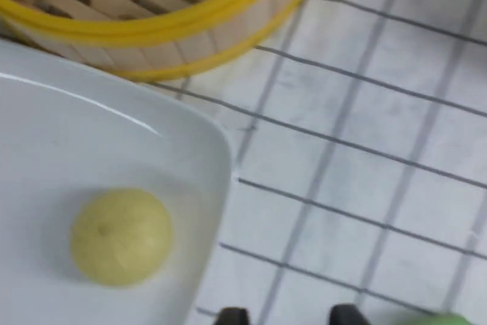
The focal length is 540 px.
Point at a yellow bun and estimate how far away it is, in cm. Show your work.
Location: (122, 225)
Opposite edges: (71, 237), (171, 237)
Apparent size = 171 − 71 = 100 px
True size ≈ 5.1 cm
Distance = focal length × true size ÷ apparent size = 540 × 5.1 ÷ 100 = 27.5 cm
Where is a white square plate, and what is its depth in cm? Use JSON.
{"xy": [9, 132], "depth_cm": 32.9}
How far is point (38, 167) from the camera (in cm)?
32.7
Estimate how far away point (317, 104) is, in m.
0.329
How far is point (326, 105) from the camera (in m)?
0.329
